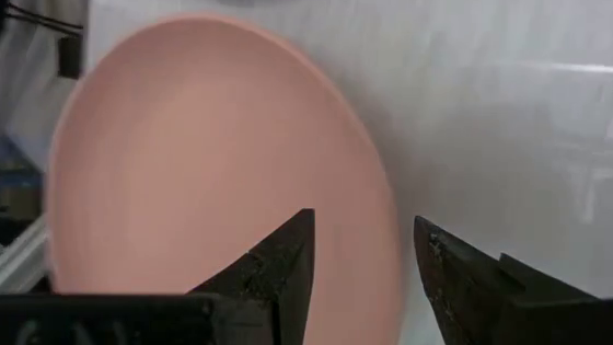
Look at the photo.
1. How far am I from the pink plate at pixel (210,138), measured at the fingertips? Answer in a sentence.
The straight-line distance between the gripper tips and the pink plate at pixel (210,138) is 9.0 cm.
